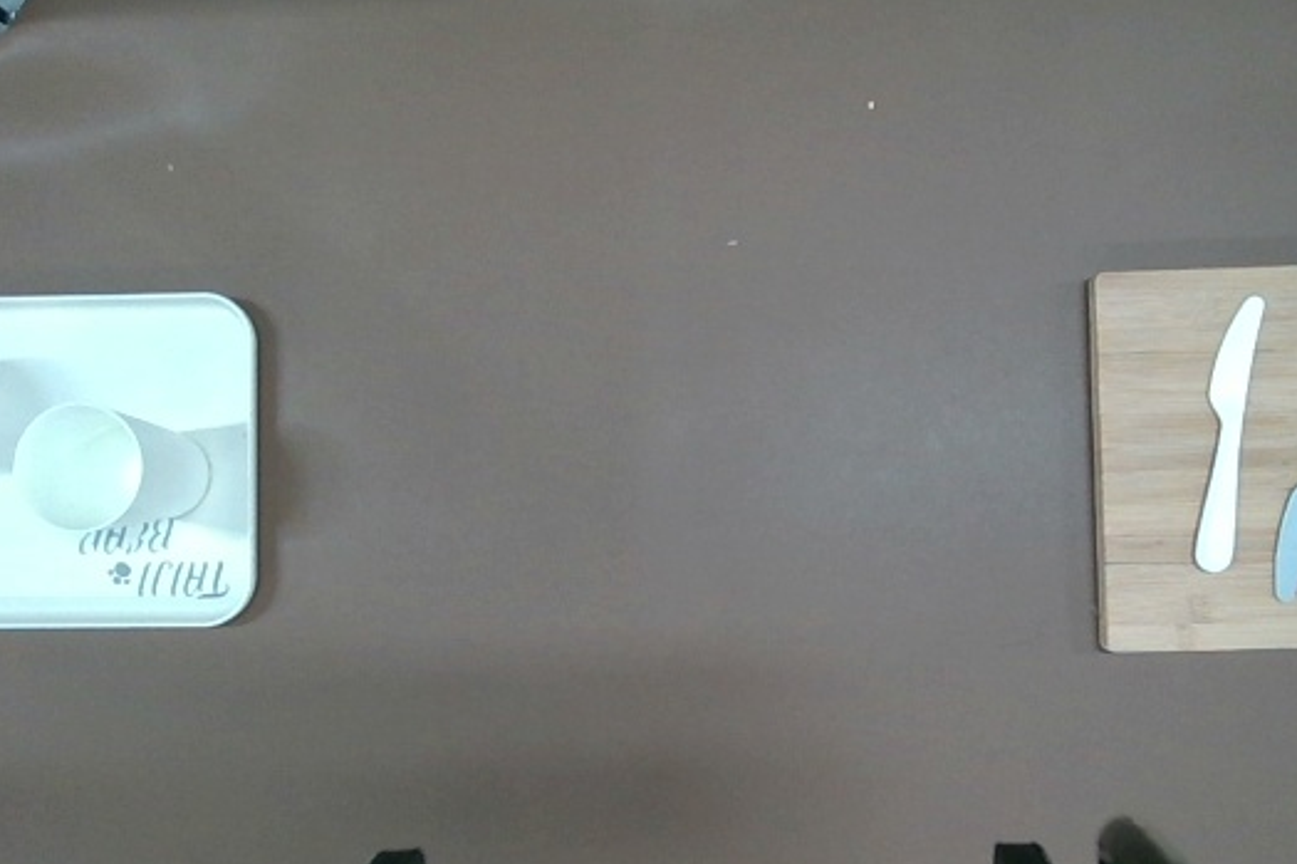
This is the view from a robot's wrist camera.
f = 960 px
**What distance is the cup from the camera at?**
The camera sees the cup at a depth of 57.4 cm.

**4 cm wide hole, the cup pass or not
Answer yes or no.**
no

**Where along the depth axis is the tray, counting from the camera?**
The z-distance from the camera to the tray is 63.6 cm.

